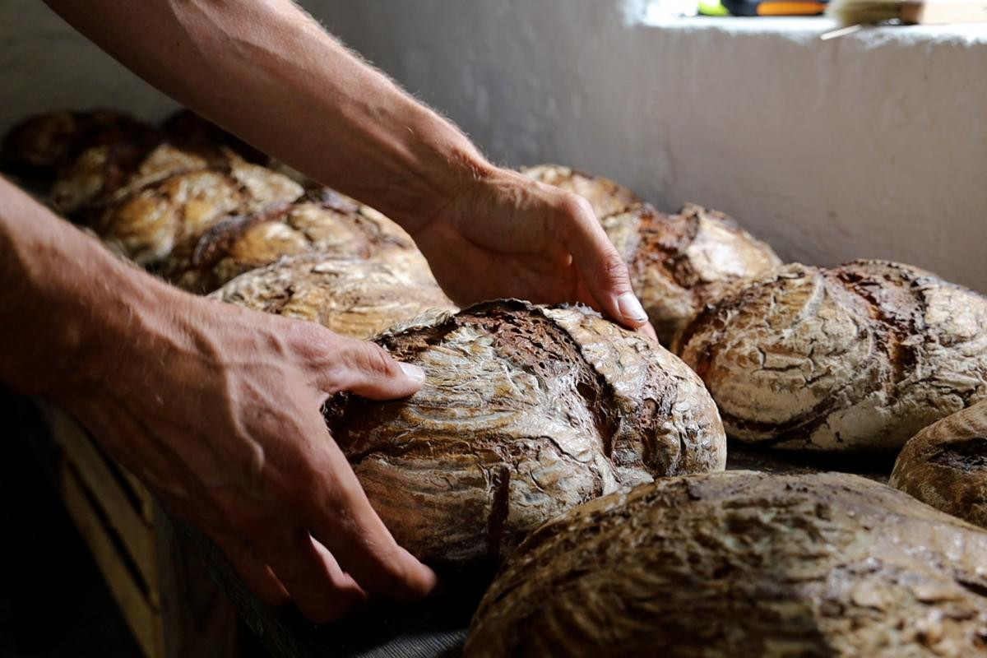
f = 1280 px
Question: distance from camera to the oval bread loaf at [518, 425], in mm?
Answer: 720

